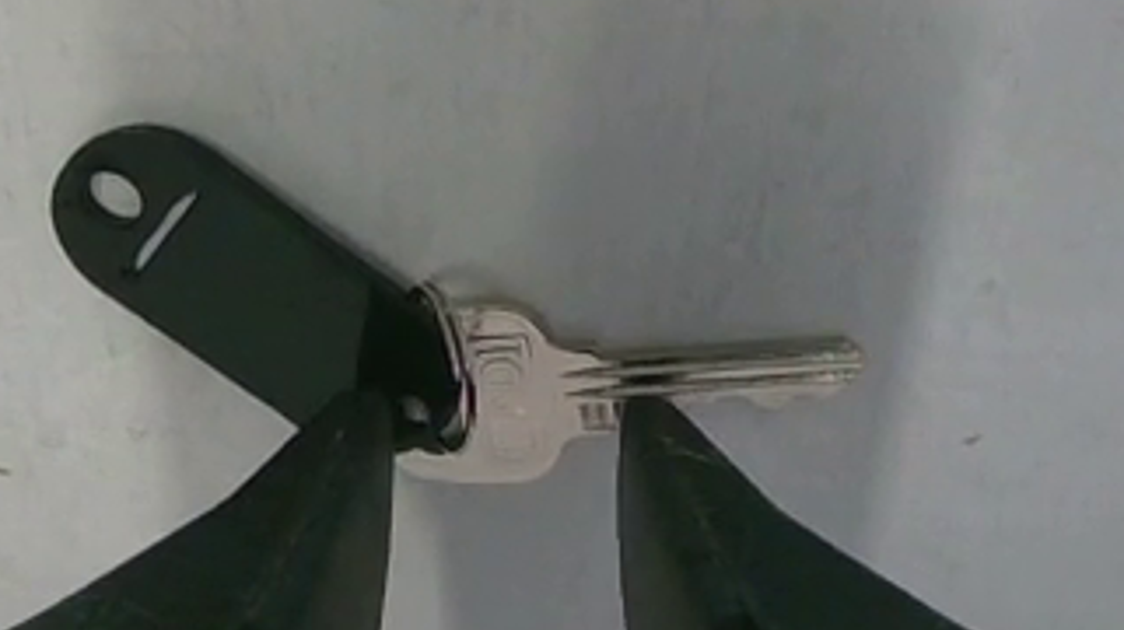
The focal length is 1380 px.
**Tell me the actual length of the black-tagged key at pixel (166, 225).
Options: 23 cm | 11 cm | 48 cm | 5 cm**
5 cm

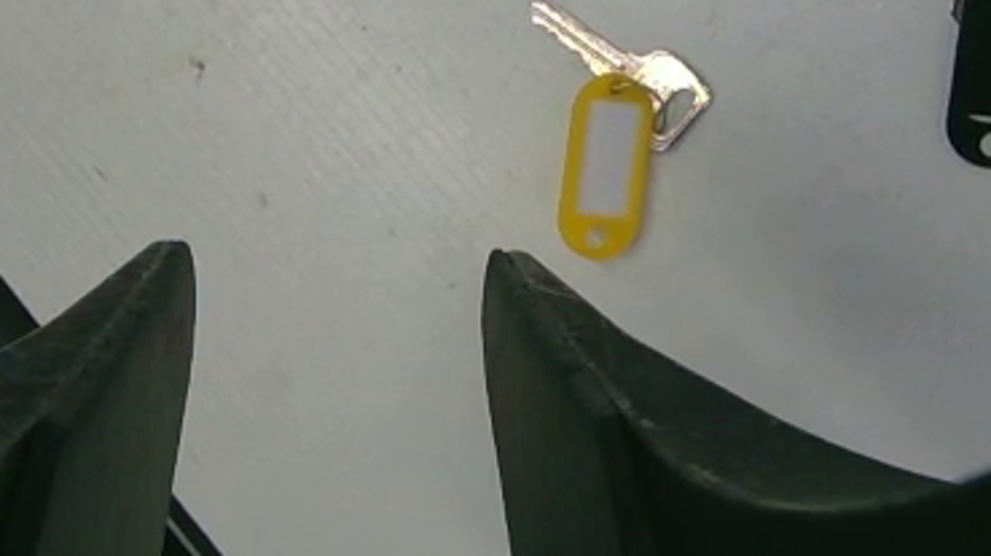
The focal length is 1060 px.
**Tell me the actual length of the long yellow tag at pixel (610, 146).
Options: 5 cm | 9 cm**
5 cm

